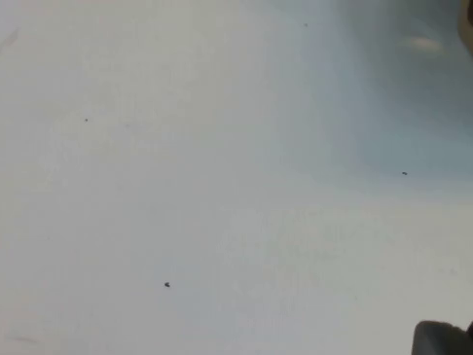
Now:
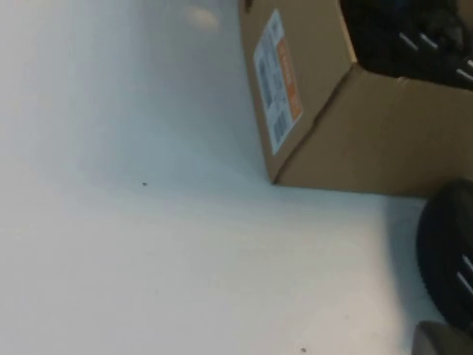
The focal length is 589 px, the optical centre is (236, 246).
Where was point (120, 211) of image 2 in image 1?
[382, 198]
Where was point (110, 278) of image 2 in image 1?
[388, 260]
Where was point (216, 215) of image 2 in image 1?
out of view
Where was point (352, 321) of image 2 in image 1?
out of view
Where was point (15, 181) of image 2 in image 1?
[265, 177]
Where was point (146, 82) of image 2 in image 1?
[381, 93]
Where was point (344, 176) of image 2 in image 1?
out of view
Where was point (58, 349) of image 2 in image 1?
[346, 330]
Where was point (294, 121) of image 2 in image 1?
out of view
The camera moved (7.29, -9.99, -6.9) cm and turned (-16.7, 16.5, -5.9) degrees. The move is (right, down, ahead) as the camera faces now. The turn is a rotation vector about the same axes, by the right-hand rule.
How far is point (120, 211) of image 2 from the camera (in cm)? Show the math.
Match in image 1: (382, 198)
Lens distortion: small
With the camera's turn undone = (382, 198) rotated by (16.7, -16.5, 5.9) degrees = (226, 27)
Shift in y = 27 - 211 = -184 px
Pixels from centre = 27 - 246 = -219 px
Depth = (focal length * move down - pixels from centre * move ahead) / shift = (589 * (-9.99) - (-219) * (-6.9)) / (-184) = (-5884.11 - 1511.1) / (-184) = -7395.21 / (-184) = 40.2 cm
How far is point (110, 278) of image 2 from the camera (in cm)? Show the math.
Match in image 1: (388, 260)
Lens distortion: small
With the camera's turn undone = (388, 260) rotated by (16.7, -16.5, 5.9) degrees = (223, 93)
Shift in y = 93 - 278 = -185 px
Pixels from centre = 93 - 246 = -153 px
Depth = (focal length * move down - pixels from centre * move ahead) / shift = (589 * (-9.99) - (-153) * (-6.9)) / (-185) = (-5884.11 - 1055.7) / (-185) = -6939.81 / (-185) = 37.5 cm
